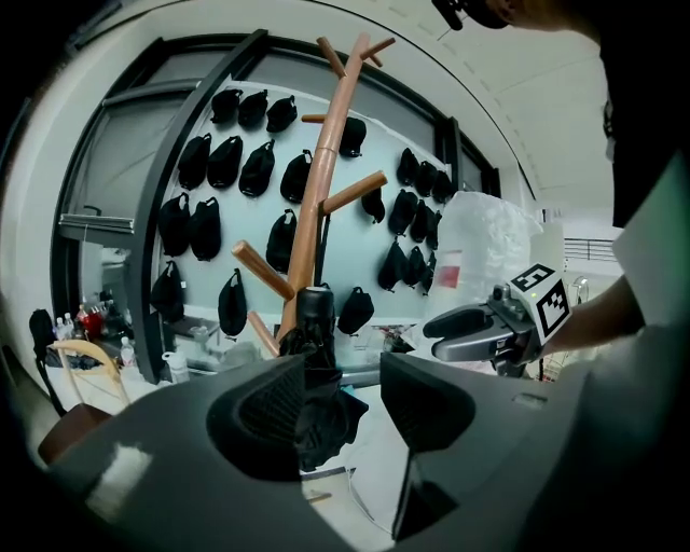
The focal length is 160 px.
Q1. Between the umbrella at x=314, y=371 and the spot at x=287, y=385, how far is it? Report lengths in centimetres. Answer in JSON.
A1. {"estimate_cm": 8.4}

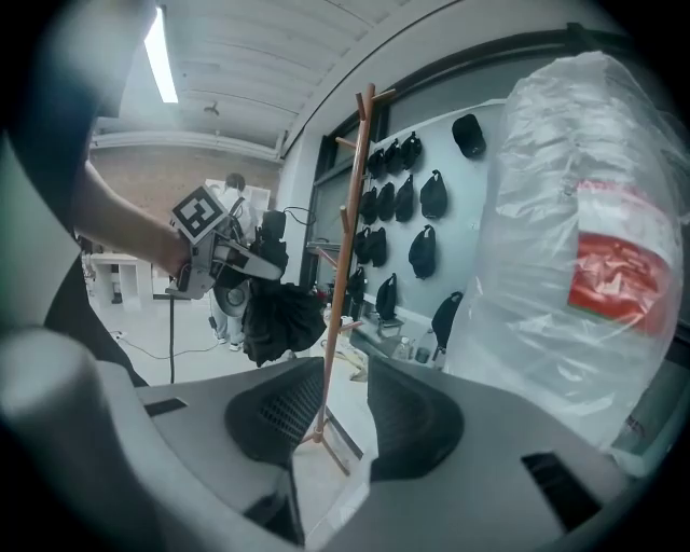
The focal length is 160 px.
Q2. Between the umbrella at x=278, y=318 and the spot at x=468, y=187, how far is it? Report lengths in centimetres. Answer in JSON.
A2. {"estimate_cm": 93.6}

